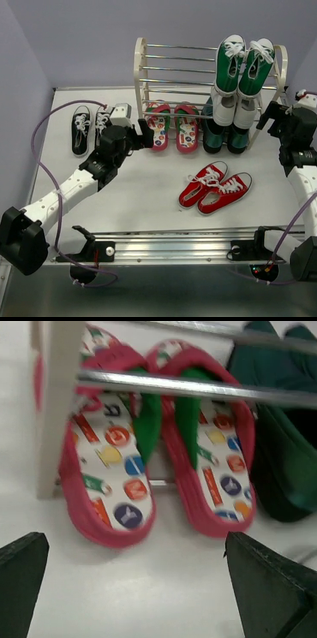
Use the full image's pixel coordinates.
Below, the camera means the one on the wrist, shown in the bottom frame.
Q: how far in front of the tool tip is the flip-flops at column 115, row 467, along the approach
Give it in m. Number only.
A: 0.146
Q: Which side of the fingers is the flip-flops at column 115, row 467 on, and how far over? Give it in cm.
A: left 2.6
